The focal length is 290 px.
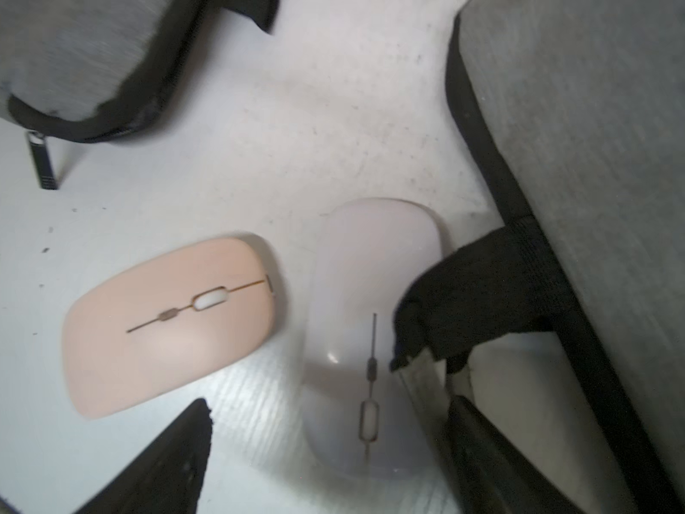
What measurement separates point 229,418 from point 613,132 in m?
0.202

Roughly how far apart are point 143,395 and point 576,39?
23.9 cm

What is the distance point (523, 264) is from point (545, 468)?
8.4 cm

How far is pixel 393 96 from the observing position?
0.547ft

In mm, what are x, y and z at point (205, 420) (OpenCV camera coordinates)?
(-45, 50, 91)

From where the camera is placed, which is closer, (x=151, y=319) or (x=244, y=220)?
(x=151, y=319)

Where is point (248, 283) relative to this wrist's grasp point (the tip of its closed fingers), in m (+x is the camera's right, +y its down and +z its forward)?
(-0.038, -0.038, 0.042)

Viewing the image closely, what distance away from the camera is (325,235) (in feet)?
0.479

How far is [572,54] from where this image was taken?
12.6cm

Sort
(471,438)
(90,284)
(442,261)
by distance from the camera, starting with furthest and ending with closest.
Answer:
(90,284) → (442,261) → (471,438)

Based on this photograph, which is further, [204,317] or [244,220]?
[244,220]

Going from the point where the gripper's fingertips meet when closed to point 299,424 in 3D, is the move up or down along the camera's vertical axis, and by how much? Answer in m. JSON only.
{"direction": "down", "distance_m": 0.028}

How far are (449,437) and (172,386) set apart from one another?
12.0cm

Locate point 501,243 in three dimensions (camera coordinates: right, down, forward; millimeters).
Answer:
(66, -5, 128)

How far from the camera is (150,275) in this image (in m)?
0.136

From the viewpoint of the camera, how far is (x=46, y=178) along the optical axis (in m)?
0.161

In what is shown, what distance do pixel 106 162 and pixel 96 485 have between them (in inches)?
6.77

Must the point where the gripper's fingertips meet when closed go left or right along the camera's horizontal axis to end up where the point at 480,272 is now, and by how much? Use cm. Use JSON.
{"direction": "right", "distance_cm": 6.7}

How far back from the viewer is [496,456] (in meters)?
0.075

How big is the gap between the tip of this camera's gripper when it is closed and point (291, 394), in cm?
5.7

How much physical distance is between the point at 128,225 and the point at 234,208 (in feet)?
0.222

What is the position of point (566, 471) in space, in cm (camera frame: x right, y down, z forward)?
(9.5, 8.6, 13.3)

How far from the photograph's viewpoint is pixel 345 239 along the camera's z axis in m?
0.143

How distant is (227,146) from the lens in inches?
6.67

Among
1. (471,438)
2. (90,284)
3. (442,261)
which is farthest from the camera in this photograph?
(90,284)

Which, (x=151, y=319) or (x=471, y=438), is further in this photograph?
(x=151, y=319)

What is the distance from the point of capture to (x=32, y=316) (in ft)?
0.509
